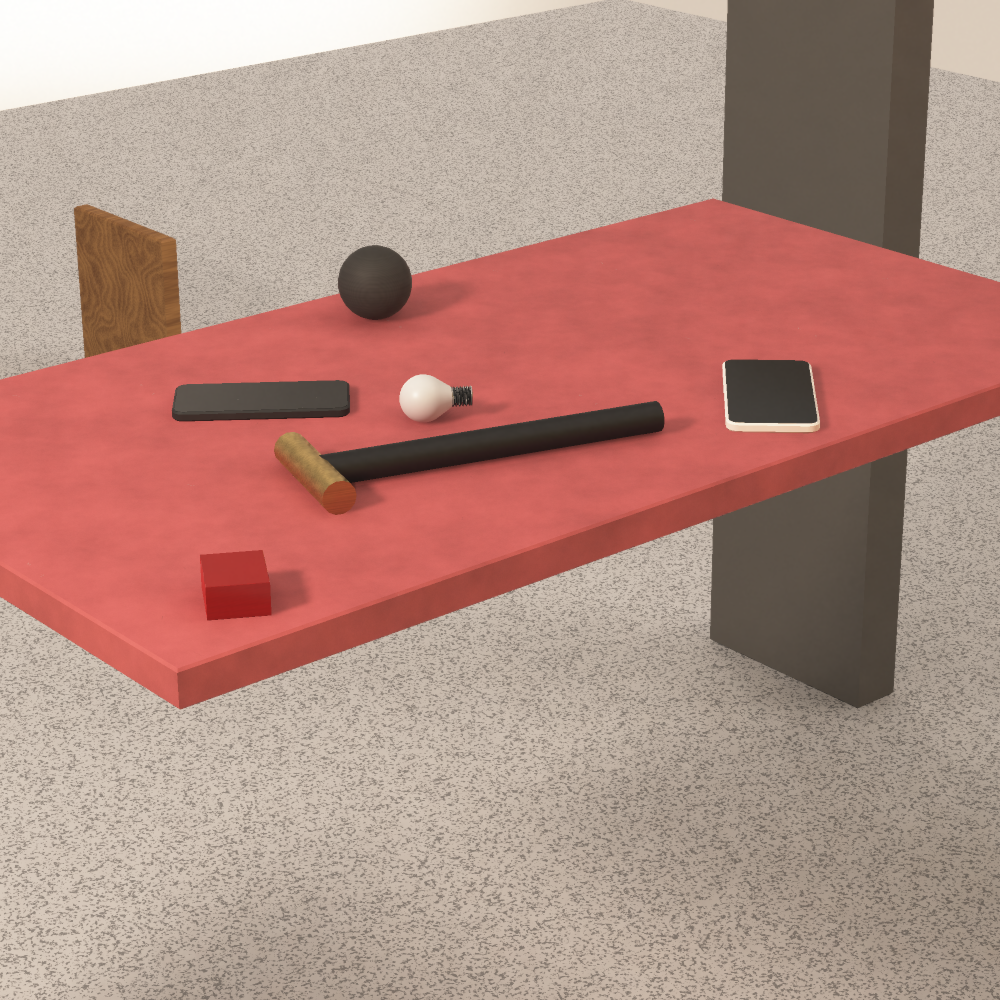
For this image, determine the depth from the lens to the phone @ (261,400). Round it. 7 ft.
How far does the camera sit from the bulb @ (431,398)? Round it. 7 ft.
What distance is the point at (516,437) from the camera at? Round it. 6 ft.
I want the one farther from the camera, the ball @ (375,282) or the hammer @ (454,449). The ball.
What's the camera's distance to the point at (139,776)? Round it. 11 ft.
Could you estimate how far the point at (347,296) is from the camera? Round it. 7 ft.
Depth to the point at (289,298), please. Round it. 17 ft.
